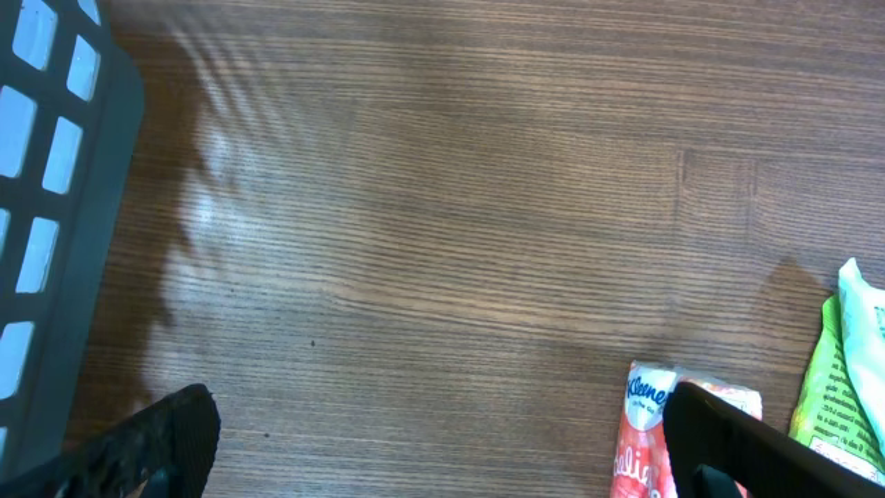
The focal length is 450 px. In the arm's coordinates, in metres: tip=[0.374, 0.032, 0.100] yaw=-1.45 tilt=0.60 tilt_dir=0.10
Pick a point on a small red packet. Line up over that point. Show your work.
Small red packet: at (643, 475)
Spot straight below the gripper: (440, 358)
Offset right in the image ≈ 0.079 m
Offset up in the image ≈ -0.041 m
Image right, in the arm's axes = (cos(yaw), sin(yaw)) = (cos(-1.45), sin(-1.45)) = (0.121, -0.993)
Image up, in the arm's axes = (-sin(yaw), cos(yaw)) = (0.993, 0.121)
Move = offset right * image right + offset up * image up = 0.079 * (0.121, -0.993) + (-0.041) * (0.993, 0.121) = (-0.031, -0.083) m
Goal = tip + move = (0.374, 0.032) + (-0.031, -0.083) = (0.343, -0.051) m
Distance to move = sqrt((-0.031)^2 + (-0.083)^2) = 0.089 m
Lined up to begin with (within 0.02 m)? 0.089 >= 0.02, so no
